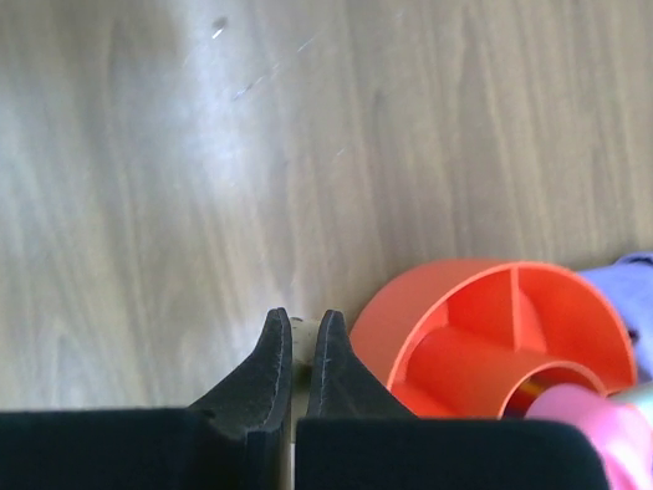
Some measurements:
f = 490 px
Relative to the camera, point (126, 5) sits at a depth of 10.9 inches.
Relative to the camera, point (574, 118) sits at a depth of 14.1 inches.
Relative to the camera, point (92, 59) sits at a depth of 10.7 inches.
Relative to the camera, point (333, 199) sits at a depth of 12.2 inches.
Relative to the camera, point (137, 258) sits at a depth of 11.0 inches.
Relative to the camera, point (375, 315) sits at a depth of 10.6 inches.
